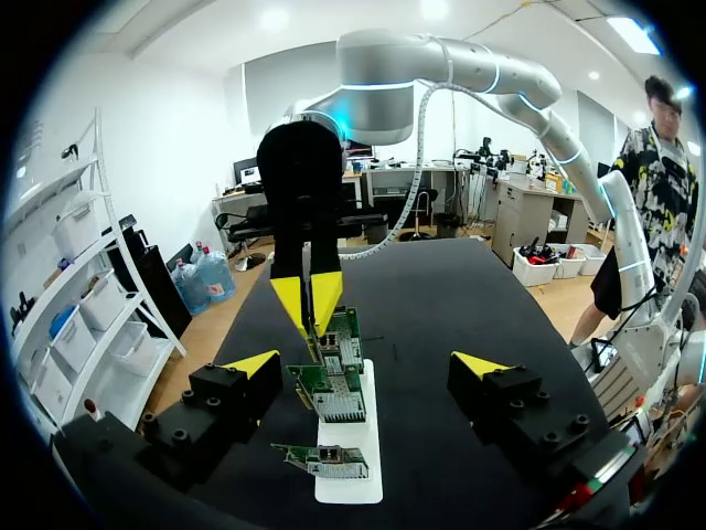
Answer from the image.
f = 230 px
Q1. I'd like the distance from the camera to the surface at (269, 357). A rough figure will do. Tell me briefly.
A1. It's roughly 94 mm from the lens.

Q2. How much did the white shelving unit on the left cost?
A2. Can't tell from the photo.

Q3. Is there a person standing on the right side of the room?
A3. Yes, there is.

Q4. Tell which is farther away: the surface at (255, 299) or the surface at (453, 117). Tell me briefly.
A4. The surface at (453, 117) is farther.

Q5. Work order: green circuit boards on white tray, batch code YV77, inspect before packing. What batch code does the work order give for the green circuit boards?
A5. YV77

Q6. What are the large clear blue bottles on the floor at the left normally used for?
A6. Holding drinking water

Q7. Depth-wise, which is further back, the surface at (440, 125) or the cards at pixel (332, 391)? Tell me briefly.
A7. Farther: the surface at (440, 125)

